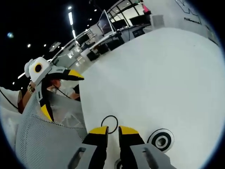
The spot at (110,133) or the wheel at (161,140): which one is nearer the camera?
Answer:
The wheel at (161,140) is closer.
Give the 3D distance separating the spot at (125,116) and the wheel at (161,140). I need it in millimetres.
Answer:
About 90 mm apart.
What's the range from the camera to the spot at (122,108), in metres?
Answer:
It's roughly 0.166 m from the lens.
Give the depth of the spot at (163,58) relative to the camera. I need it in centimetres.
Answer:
20.2 cm from the camera.
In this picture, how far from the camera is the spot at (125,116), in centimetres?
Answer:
I'd estimate 14.9 cm.
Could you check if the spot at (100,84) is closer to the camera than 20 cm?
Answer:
No
